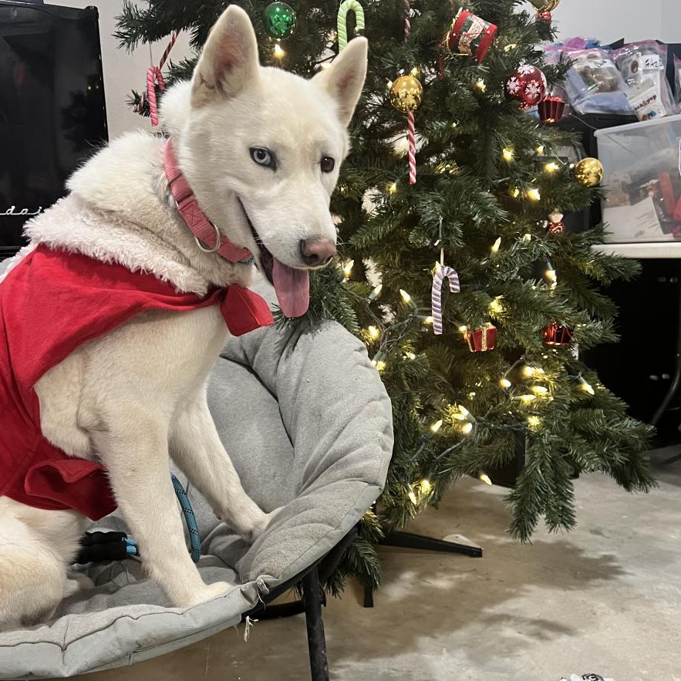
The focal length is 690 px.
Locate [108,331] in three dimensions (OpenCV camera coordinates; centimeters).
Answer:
(-31, -1, 91)

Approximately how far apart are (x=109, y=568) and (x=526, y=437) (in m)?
1.05

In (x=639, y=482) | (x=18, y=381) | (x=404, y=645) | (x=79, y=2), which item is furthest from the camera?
(x=79, y=2)

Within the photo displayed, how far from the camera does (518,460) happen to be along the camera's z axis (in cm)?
223

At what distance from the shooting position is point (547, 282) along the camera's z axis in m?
1.84

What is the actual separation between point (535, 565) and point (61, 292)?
141cm

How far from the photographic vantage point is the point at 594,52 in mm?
2501

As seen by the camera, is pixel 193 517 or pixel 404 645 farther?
pixel 404 645

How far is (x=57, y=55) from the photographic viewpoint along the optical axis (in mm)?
1829

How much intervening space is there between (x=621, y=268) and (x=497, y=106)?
0.54m

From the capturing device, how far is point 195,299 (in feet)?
3.13

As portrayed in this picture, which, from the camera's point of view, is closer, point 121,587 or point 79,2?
point 121,587

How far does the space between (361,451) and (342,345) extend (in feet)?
0.99

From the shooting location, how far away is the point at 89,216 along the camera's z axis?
3.11 feet

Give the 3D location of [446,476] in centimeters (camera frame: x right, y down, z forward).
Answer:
(25, 32, 163)

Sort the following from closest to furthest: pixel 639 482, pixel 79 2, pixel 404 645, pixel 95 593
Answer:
1. pixel 95 593
2. pixel 404 645
3. pixel 639 482
4. pixel 79 2

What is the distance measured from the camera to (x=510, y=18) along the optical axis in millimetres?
1704

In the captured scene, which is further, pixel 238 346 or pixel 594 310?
pixel 594 310

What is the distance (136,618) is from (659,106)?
95.3 inches

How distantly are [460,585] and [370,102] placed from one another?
1221mm

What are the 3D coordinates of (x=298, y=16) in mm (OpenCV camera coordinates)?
(-99, -757, 1602)

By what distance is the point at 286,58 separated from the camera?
162 centimetres

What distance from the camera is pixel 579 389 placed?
1.84 meters
